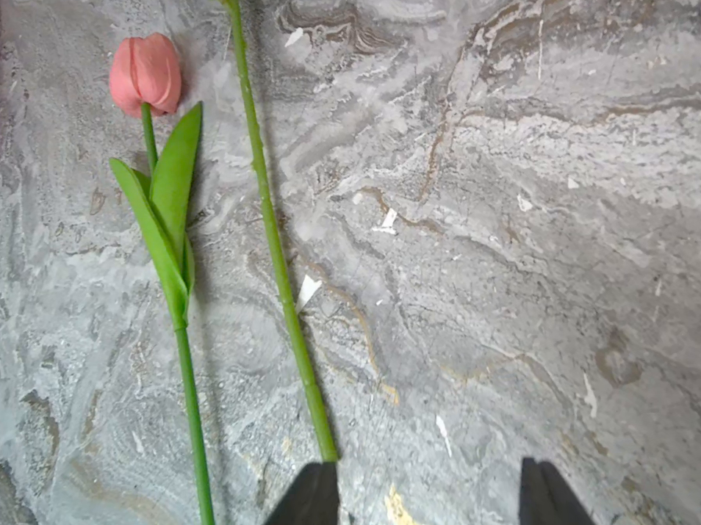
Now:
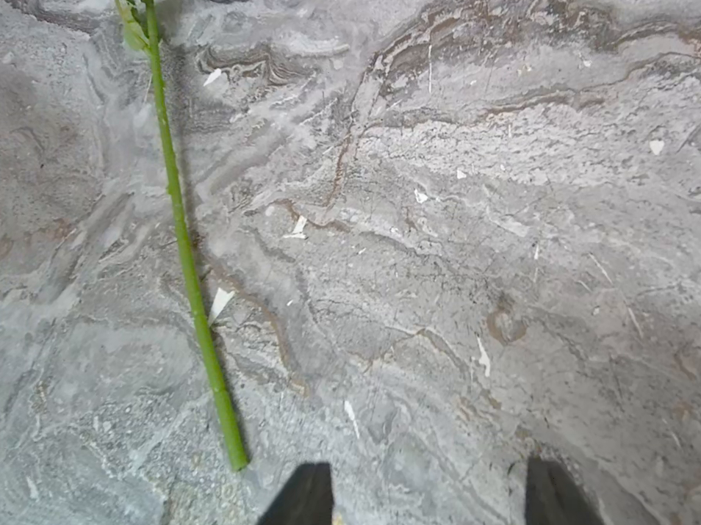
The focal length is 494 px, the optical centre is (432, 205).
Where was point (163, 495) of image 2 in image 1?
[257, 474]
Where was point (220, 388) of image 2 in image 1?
[310, 380]
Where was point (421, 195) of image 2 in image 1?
[525, 202]
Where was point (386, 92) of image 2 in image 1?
[487, 74]
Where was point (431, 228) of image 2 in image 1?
[536, 242]
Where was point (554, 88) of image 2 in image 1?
[693, 89]
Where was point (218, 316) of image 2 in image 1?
[306, 305]
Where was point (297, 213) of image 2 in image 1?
[387, 205]
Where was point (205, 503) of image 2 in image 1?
hidden
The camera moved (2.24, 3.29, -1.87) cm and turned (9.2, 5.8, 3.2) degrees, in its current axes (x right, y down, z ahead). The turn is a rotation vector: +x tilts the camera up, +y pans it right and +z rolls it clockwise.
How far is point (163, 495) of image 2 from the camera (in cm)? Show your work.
Match in image 1: (257, 474)
Lens distortion: small, but non-square pixels can throw off triangulation
Depth by eye ≈ 20.2 cm
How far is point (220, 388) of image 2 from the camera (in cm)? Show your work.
Match in image 1: (310, 380)
Lens distortion: small, but non-square pixels can throw off triangulation
Depth by eye ≈ 20.6 cm
